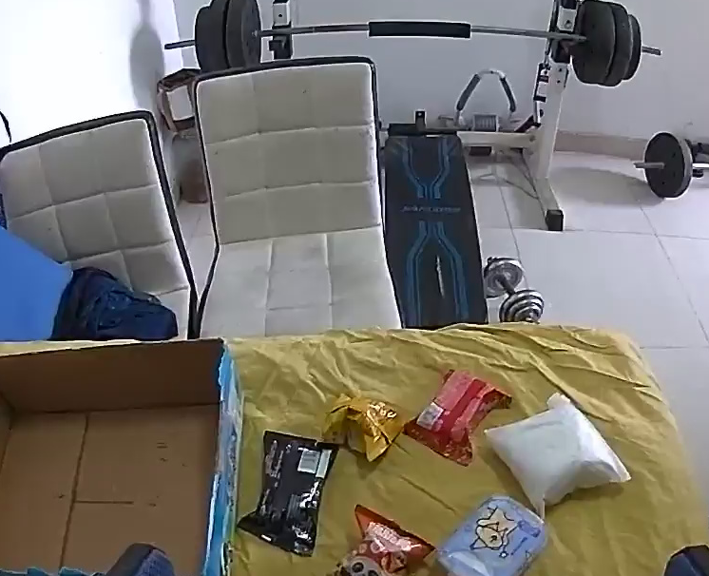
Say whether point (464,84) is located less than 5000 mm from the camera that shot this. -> Yep.
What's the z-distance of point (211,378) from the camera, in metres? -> Around 0.616 m.
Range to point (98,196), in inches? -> It's about 44.1 in away.
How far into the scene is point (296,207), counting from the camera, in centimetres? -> It's roughly 133.6 cm from the lens.
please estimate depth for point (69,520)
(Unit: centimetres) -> I'd estimate 54.9 cm.
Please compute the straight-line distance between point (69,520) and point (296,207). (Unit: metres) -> Around 0.912 m, point to point.
